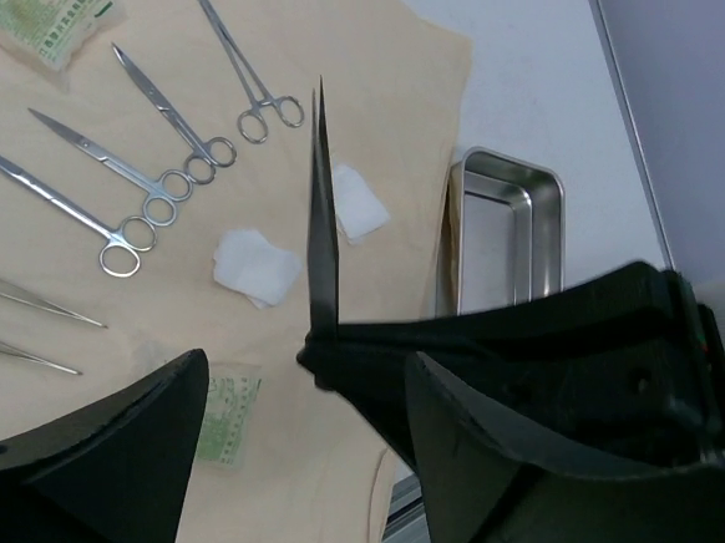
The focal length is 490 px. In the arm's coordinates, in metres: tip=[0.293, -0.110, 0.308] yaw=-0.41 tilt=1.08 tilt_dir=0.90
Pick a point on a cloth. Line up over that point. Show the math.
Cloth: pixel (303, 509)
Going straight down, the gripper lands at: (173, 365)
Offset right in the picture ≈ 0.122 m
Offset up in the picture ≈ -0.129 m
Picture right, in the arm's axes = (cos(yaw), sin(yaw)) = (cos(-0.41), sin(-0.41)) = (0.917, -0.399)
Picture up, in the arm's axes = (-sin(yaw), cos(yaw)) = (0.399, 0.917)
Move = offset right × picture right + offset up × picture up = 0.122 × (0.917, -0.399) + (-0.129) × (0.399, 0.917) = (0.060, -0.167) m
New position = tip + move = (0.293, -0.110) + (0.060, -0.167) = (0.353, -0.277) m
Distance to move = √(0.060² + (-0.167)²) = 0.177 m
Lined up already (within 0.02 m)? 0.177 ≥ 0.02, so no
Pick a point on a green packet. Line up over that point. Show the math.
Green packet: pixel (233, 389)
Going straight down, the gripper lands at: (173, 365)
Offset right in the picture ≈ 0.046 m
Offset up in the picture ≈ -0.019 m
Picture right, in the arm's axes = (cos(yaw), sin(yaw)) = (cos(-0.41), sin(-0.41)) = (0.917, -0.399)
Picture up, in the arm's axes = (-sin(yaw), cos(yaw)) = (0.399, 0.917)
Move = offset right × picture right + offset up × picture up = 0.046 × (0.917, -0.399) + (-0.019) × (0.399, 0.917) = (0.035, -0.036) m
New position = tip + move = (0.293, -0.110) + (0.035, -0.036) = (0.328, -0.146) m
Distance to move = √(0.035² + (-0.036)²) = 0.050 m
Lined up already (within 0.02 m)? 0.050 ≥ 0.02, so no
